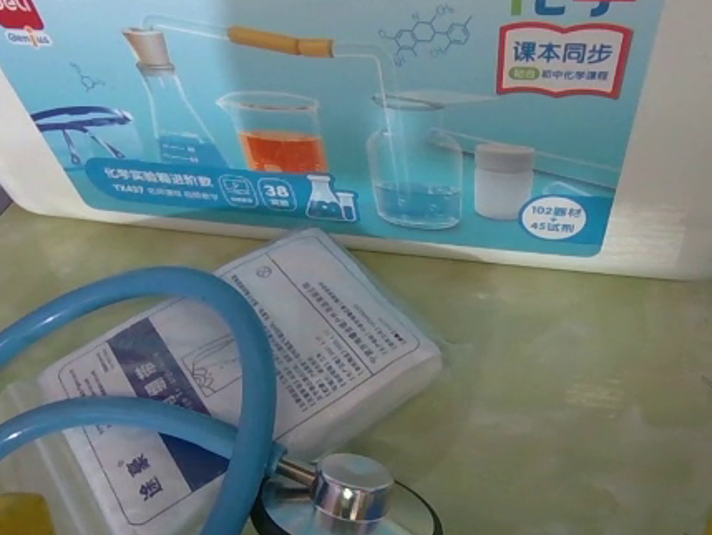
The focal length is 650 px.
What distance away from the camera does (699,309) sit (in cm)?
20.3

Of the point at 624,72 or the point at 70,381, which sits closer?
the point at 624,72

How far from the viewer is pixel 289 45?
0.548 feet

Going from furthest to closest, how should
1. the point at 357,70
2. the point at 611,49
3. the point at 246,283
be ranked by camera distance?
the point at 246,283 → the point at 357,70 → the point at 611,49

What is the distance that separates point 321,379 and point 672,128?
11.0 centimetres

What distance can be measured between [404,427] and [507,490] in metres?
0.033

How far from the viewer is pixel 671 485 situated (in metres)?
0.165

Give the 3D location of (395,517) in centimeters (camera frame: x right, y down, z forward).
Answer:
(0.9, 5.9, 15.2)

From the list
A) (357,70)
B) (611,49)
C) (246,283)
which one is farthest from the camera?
(246,283)

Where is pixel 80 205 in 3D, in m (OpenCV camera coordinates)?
(-0.103, -0.023, 0.246)

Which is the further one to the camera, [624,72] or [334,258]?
[334,258]

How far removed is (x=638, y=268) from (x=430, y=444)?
0.284 feet

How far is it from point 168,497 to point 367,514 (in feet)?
0.159

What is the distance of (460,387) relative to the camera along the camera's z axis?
0.631ft

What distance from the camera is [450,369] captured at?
19.7 centimetres

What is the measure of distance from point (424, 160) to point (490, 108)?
0.086ft

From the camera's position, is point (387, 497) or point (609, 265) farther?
point (609, 265)

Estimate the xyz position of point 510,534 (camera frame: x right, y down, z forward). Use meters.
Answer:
(0.039, 0.067, 0.161)

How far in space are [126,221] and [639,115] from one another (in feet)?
0.593

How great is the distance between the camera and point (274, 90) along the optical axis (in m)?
0.180

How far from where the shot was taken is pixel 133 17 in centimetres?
17.2

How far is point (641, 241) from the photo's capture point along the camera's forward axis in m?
0.193

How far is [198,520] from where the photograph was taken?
15.3cm
